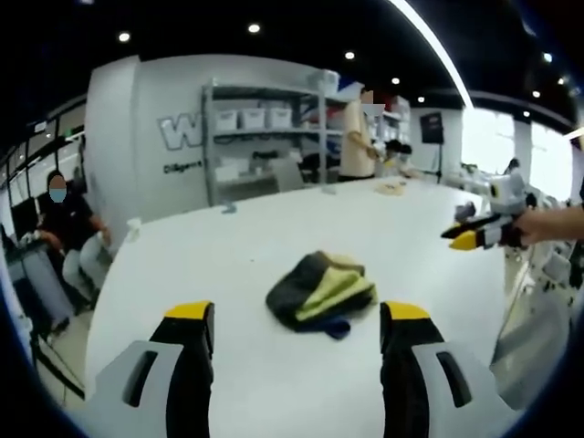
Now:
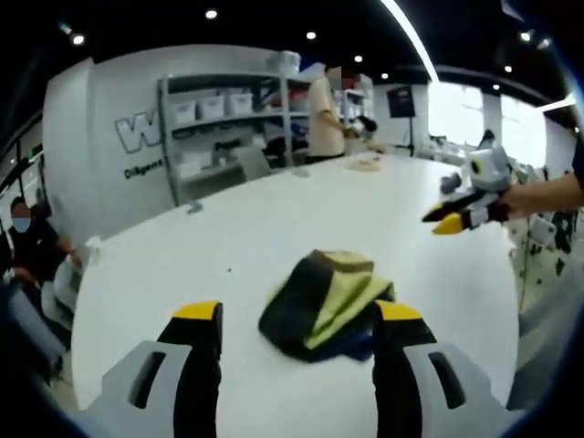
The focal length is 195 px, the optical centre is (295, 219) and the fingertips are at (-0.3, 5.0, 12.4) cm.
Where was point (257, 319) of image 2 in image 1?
[266, 295]
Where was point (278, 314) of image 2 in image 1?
[281, 291]
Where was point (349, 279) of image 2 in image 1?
[339, 274]
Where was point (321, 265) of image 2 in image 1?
[319, 260]
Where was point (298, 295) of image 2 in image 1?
[298, 280]
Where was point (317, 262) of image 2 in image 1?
[316, 258]
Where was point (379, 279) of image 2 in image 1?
[365, 280]
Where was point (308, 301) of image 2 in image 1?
[304, 285]
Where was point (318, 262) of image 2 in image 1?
[318, 258]
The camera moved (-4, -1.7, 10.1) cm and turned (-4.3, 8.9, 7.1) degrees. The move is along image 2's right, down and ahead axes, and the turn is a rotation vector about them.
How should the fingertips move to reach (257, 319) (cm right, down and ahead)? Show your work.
In image 1: (266, 295)
Lens distortion: too large to triangulate
Depth ≈ 27.9 cm
Right of the camera ≈ -6.1 cm
Down from the camera ≈ 16.0 cm
Offset = (right, down, depth) − fingertips = (-6.1, 16.0, 27.9) − (-0.3, 5.0, 12.4) = (-5.8, 11.0, 15.5) cm
Between the fingers? no
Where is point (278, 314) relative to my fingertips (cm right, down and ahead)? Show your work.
In image 1: (281, 291)
Lens distortion: too large to triangulate
Depth ≈ 24.0 cm
Right of the camera ≈ -2.3 cm
Down from the camera ≈ 12.7 cm
Offset = (right, down, depth) − fingertips = (-2.3, 12.7, 24.0) − (-0.3, 5.0, 12.4) = (-2.0, 7.7, 11.6) cm
Between the fingers? no
